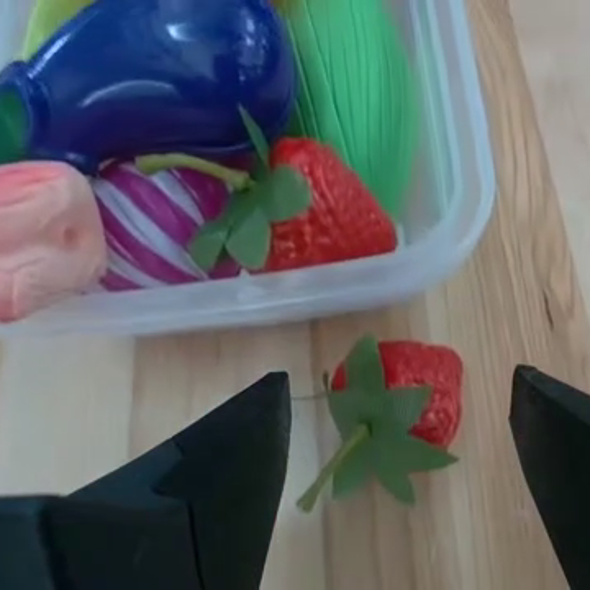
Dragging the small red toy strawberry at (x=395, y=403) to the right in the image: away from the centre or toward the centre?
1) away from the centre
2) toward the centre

1) away from the centre

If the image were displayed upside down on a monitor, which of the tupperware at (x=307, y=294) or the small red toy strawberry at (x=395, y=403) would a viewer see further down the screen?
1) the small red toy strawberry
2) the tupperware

2) the tupperware

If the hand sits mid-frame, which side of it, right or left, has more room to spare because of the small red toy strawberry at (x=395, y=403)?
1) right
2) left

2) left

